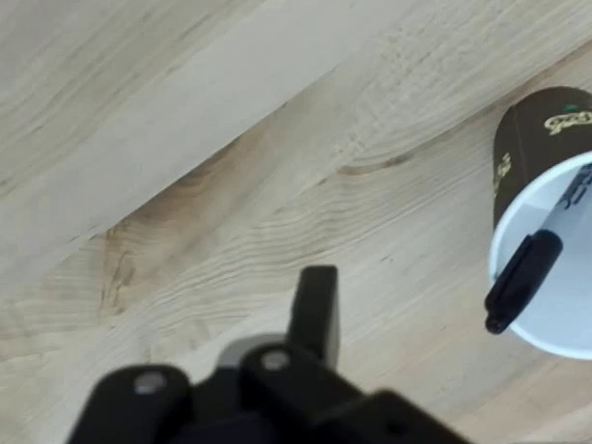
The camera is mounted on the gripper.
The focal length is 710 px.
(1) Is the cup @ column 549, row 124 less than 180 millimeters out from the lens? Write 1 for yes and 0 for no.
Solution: 0
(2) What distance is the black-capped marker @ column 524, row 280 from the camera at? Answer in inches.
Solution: 9.7 inches
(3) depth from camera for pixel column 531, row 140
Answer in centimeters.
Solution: 26.6 centimeters
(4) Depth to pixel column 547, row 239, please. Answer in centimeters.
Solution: 25.8 centimeters
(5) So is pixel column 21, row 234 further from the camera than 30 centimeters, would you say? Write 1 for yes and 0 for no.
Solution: 1
